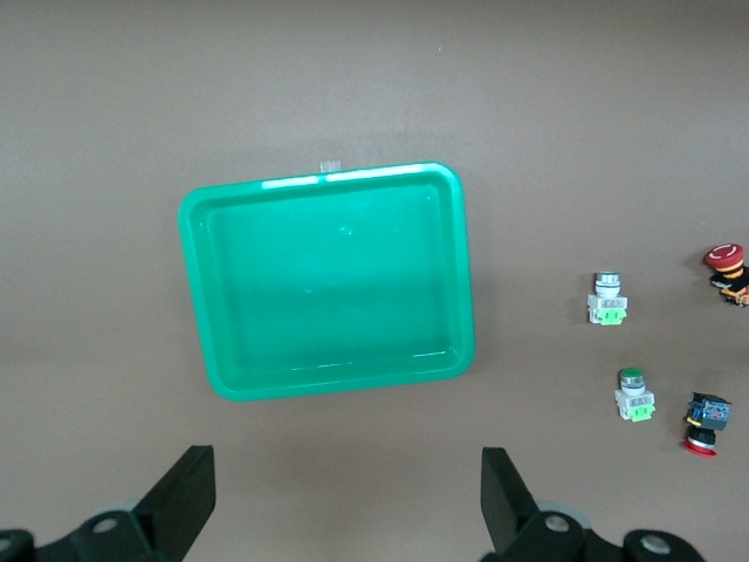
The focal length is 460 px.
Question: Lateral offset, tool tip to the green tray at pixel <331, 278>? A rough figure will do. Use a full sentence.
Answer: The horizontal offset in the image from the tool tip to the green tray at pixel <331, 278> is 0.05m to the left.

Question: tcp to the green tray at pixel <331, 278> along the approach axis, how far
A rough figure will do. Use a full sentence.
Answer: To be level with the green tray at pixel <331, 278>, the gripper must still advance 0.41m.

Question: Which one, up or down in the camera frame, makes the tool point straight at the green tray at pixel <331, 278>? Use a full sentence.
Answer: In the camera picture, the jaws need to travel toward the green tray at pixel <331, 278> by going up.

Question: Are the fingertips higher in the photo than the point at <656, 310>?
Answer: No.

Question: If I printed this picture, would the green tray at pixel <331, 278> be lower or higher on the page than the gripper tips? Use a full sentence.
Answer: In the picture, the green tray at pixel <331, 278> appears higher than the gripper tips.

